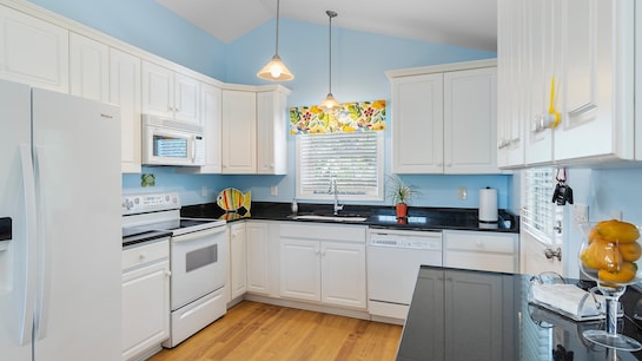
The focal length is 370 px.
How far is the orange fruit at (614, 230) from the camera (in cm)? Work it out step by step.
Endpoints: (595, 226), (640, 234)
Actual span ≈ 11.3 cm
Span in pixels = √((640 − 595)² + (234 − 226)²) = 46 px
Depth = focal length × actual span ÷ span in pixels = 370 × 11.3 ÷ 46 = 90.9 cm
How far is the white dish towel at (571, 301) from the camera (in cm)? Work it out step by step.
Endpoints: (531, 285), (603, 315)
Actual span ≈ 24.2 cm
Span in pixels = √((603 − 531)² + (315 − 285)²) = 78 px
Depth = focal length × actual span ÷ span in pixels = 370 × 24.2 ÷ 78 = 114.8 cm
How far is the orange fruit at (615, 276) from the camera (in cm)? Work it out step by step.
Endpoints: (597, 272), (637, 272)
Actual span ≈ 9.7 cm
Span in pixels = 637 − 597 = 40 px
Depth = focal length × actual span ÷ span in pixels = 370 × 9.7 ÷ 40 = 89.7 cm
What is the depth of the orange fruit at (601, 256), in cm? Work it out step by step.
Endpoints: (579, 257), (622, 257)
Actual span ≈ 10.7 cm
Span in pixels = 622 − 579 = 43 px
Depth = focal length × actual span ÷ span in pixels = 370 × 10.7 ÷ 43 = 92.1 cm
